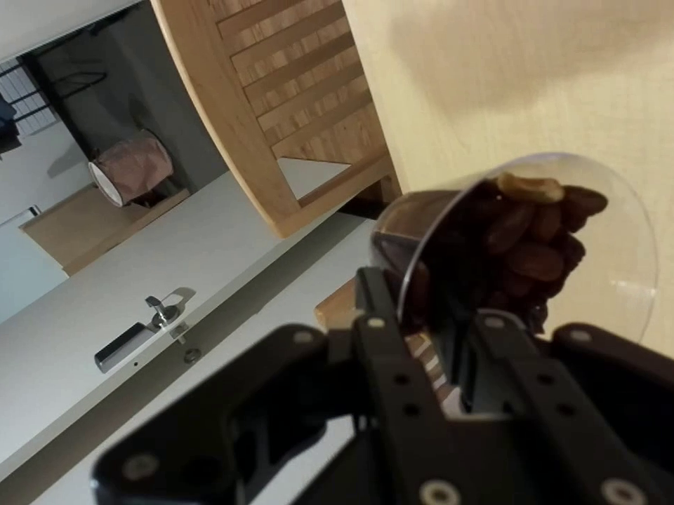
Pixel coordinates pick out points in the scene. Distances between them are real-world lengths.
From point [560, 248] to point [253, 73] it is 643 mm.
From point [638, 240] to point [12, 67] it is 4906 mm.
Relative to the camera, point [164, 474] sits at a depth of 80 mm.
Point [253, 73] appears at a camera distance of 731 mm.
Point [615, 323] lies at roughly 198 mm from the camera.
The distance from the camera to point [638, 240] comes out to 192 mm.
